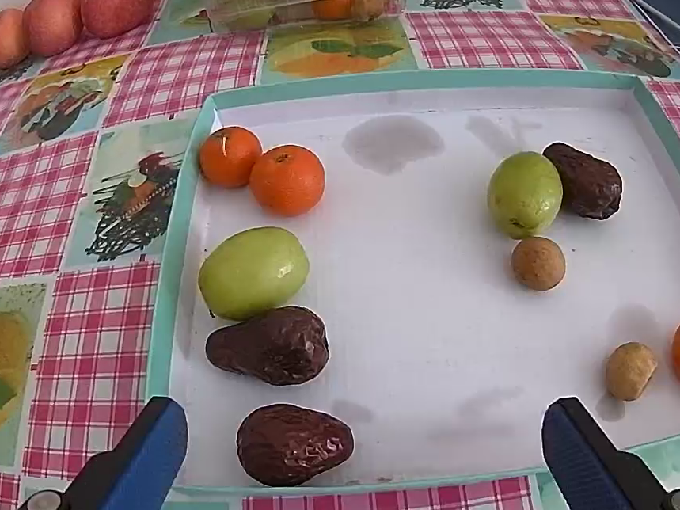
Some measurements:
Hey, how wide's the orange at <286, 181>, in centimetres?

The orange at <286, 181> measures 3.9 cm across.

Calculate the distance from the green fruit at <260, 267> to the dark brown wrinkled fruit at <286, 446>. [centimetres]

The real-world distance between the green fruit at <260, 267> and the dark brown wrinkled fruit at <286, 446> is approximately 7.7 cm.

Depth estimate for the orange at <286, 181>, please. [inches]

In this image, the depth of the orange at <286, 181> is roughly 9.4 in.

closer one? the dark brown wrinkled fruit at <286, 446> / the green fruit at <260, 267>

Weighing the dark brown wrinkled fruit at <286, 446> against the green fruit at <260, 267> for camera distance, the nearer is the dark brown wrinkled fruit.

